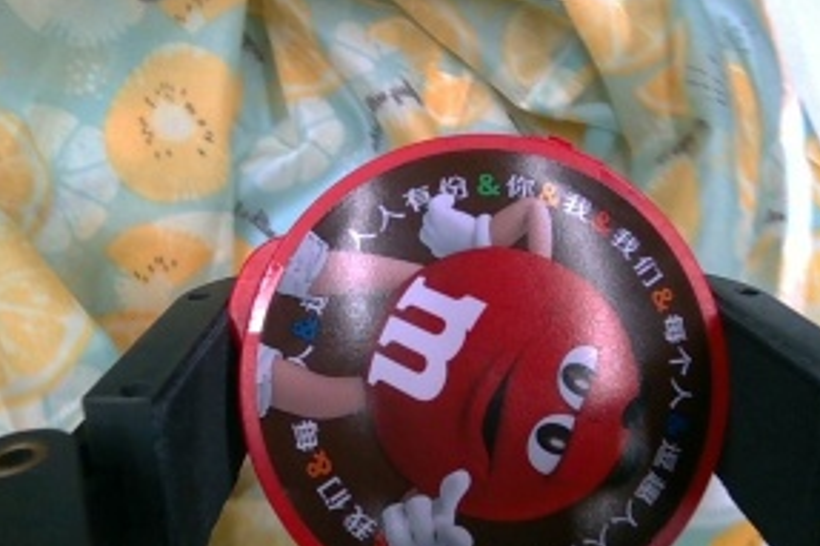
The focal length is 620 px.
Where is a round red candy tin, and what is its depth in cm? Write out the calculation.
Position in the image: (484, 350)
Endpoints: (241, 371), (724, 371)
Size in pixels = 724 - 241 = 483 px
True size ≈ 5.7 cm
Distance from the camera = focal length * true size / size in pixels = 620 * 5.7 / 483 = 7.3 cm
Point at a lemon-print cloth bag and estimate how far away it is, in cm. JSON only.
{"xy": [110, 92], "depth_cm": 18.8}
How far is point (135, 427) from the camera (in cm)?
6.0
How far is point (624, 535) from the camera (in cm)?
7.1
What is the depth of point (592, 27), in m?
0.192
